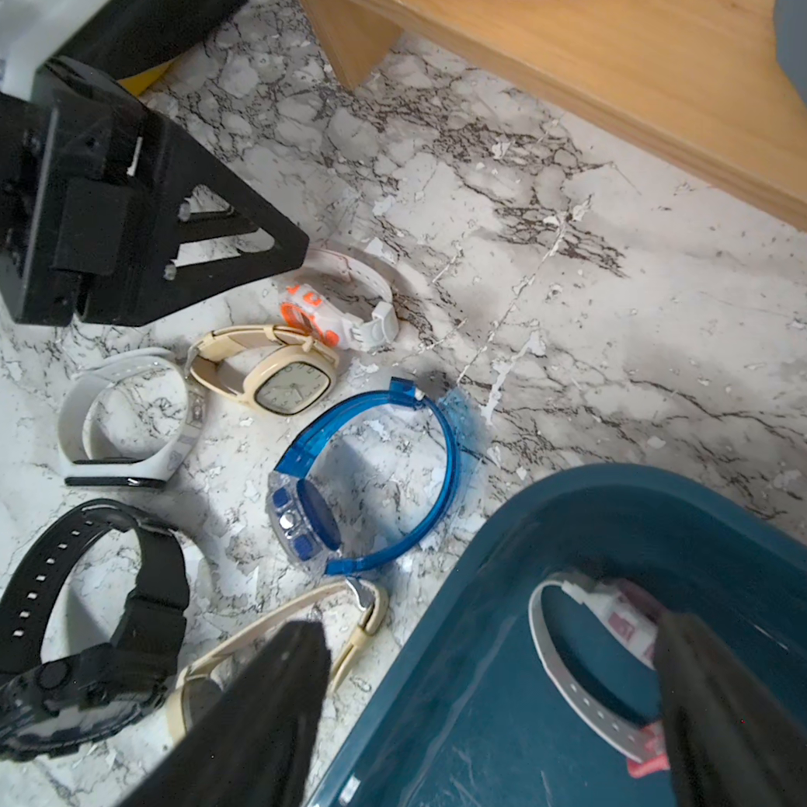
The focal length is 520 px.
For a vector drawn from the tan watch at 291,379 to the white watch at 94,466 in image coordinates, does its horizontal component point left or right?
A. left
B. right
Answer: A. left
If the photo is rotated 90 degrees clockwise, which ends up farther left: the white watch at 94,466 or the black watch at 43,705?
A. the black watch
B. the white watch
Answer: A. the black watch
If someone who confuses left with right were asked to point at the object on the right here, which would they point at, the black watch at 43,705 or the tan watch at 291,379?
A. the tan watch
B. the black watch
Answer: B. the black watch
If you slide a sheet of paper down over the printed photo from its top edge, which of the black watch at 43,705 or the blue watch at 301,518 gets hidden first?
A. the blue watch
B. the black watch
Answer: A. the blue watch
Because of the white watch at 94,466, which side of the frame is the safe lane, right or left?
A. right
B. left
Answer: A. right
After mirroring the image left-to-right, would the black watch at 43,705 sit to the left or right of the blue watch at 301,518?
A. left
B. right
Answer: B. right
